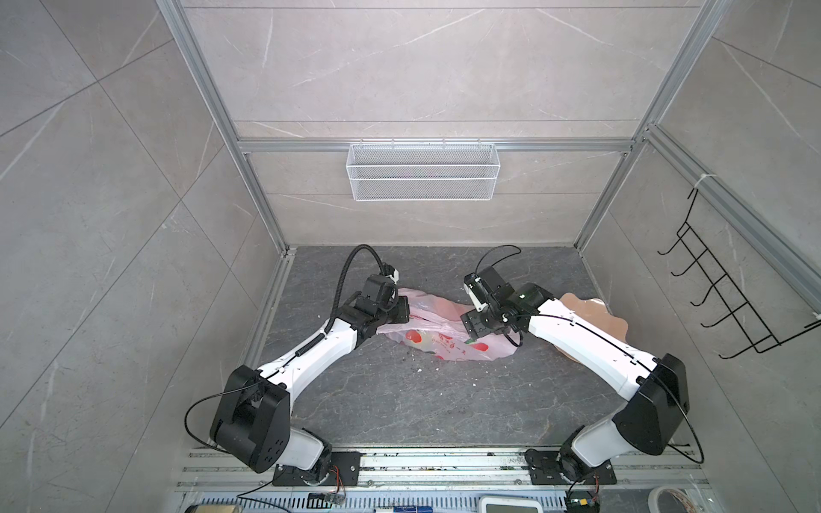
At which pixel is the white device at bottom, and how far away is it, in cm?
(487, 504), 66.7 cm
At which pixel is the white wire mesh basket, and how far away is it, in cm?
(444, 163), 93.8 cm
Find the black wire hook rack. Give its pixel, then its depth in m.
(762, 340), 0.592 m
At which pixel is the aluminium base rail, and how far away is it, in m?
(383, 471), 0.758 m
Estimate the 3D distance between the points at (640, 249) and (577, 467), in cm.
68.3
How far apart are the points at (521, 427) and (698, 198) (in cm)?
71.1
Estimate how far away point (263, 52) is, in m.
0.77
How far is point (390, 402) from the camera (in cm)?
85.1
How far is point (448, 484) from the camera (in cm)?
73.6
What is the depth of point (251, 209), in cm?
106.7
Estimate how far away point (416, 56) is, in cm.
77.4
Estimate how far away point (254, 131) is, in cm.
92.2
